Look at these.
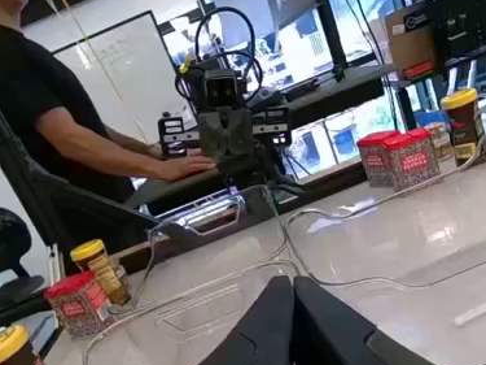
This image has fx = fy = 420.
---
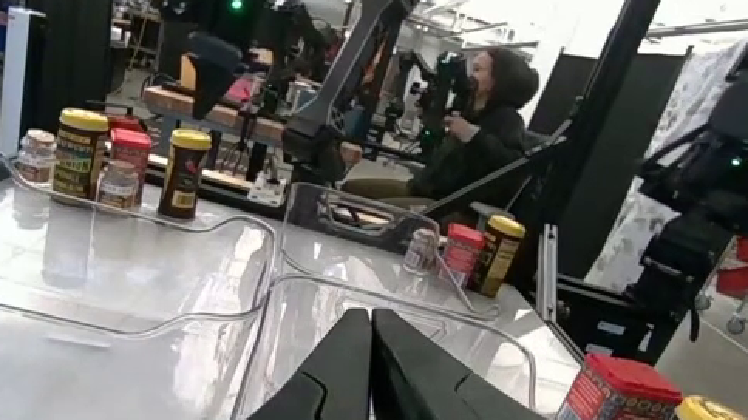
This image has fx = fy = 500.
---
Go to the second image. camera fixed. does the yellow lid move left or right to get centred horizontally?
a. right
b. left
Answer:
b. left
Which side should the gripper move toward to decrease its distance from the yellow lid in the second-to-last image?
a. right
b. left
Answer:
b. left
